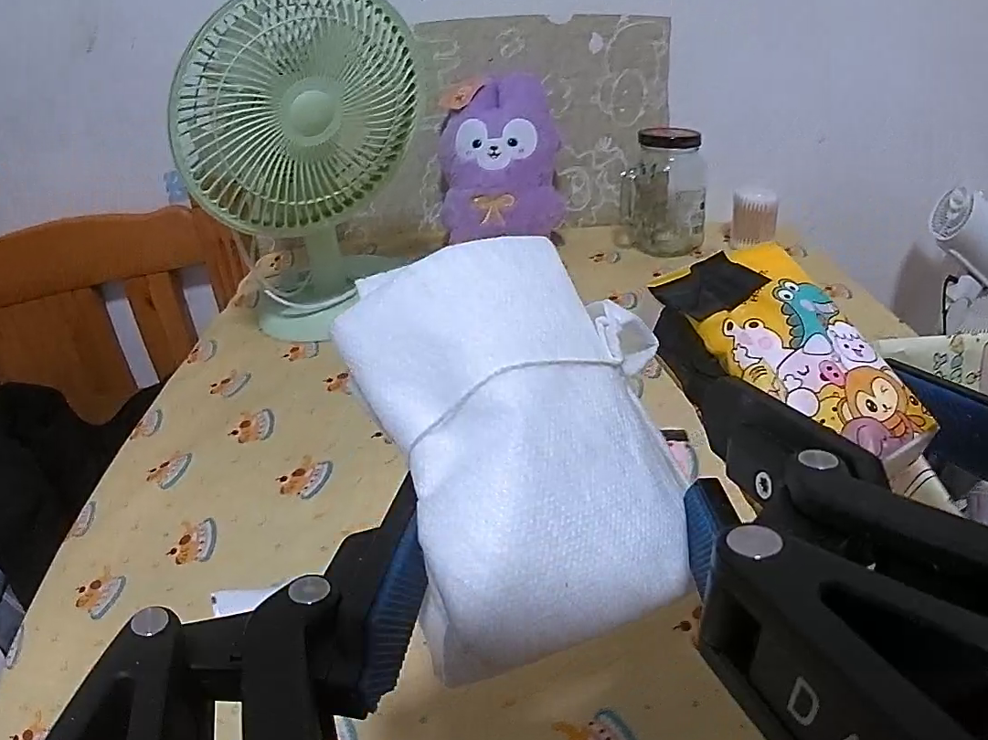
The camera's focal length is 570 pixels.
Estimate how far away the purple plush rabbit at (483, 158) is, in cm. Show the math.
True size: about 13.4 cm
Endpoints: (439, 161), (557, 153)
Size in pixels = sqrt((557 - 439)^2 + (161 - 153)^2) = 118 px
Depth = focal length * true size / size in pixels = 570 * 13.4 / 118 = 64.7 cm
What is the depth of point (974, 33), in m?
0.634
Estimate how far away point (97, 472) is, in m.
0.617
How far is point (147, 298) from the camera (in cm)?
65.8
